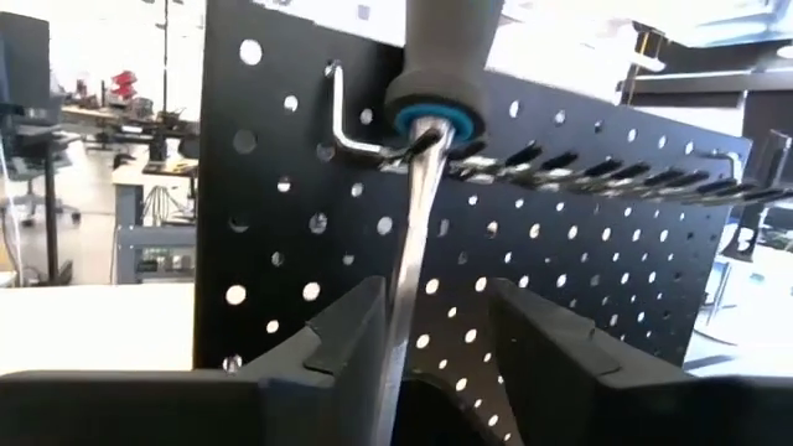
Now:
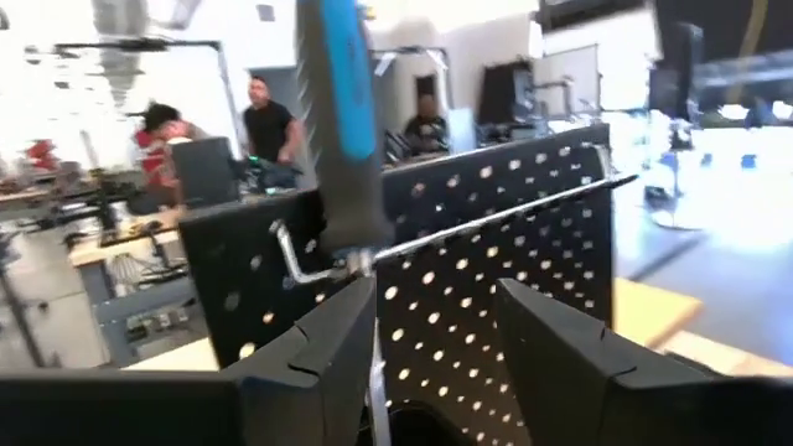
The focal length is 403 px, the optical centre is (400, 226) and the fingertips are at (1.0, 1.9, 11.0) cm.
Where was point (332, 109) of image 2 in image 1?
out of view
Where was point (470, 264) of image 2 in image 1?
[541, 236]
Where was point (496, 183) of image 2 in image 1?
[605, 148]
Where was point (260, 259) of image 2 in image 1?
[299, 104]
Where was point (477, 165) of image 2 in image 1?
[591, 115]
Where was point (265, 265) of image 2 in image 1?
[302, 122]
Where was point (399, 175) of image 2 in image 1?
[500, 75]
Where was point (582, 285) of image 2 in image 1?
[656, 323]
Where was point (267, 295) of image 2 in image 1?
[292, 155]
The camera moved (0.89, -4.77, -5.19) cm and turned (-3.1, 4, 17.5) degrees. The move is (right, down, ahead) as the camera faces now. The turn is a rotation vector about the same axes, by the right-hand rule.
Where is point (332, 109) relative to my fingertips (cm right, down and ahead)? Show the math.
Same point in image 1: out of view, so can't triangulate
Depth by eye ~ 17.2 cm
Right of the camera = (x - centre x) * depth / focal length = (332 - 400) * 17.2 / 403 = -2.9 cm
Down from the camera = (y - centre y) * depth / focal length = (109 - 226) * 17.2 / 403 = -5.0 cm
From the fingertips = (right, down, depth) - fingertips = (-2.9, -5.0, 17.2) - (1.0, 1.9, 11.0) = (-3.9, -6.9, 6.2) cm
Between the fingers? no
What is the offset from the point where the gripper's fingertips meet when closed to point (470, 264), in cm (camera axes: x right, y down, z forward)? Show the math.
Same point in image 1: (541, 236)
Lens distortion: small
With the camera's turn undone = (541, 236) rotated by (3.1, -4, -17.5) degrees = (504, 177)
Disparity in y = 177 - 264 = -87 px
Pixels from centre = 177 - 226 = -49 px
Depth = (focal length * move down - pixels from centre * move ahead) / disparity = (403 * (-4.77) - (-49) * (-5.19)) / (-87) = (-1922.31 - 254.31) / (-87) = -2176.62 / (-87) = 25.0 cm
Right of the camera = (x - centre x) * depth / focal length = (470 - 400) * 25.0 / 403 = 4.3 cm
Down from the camera = (y - centre y) * depth / focal length = (264 - 226) * 25.0 / 403 = 2.4 cm
From the fingertips = (right, down, depth) - fingertips = (4.3, 2.4, 25.0) - (1.0, 1.9, 11.0) = (3.3, 0.5, 14.0) cm
Between the fingers? no
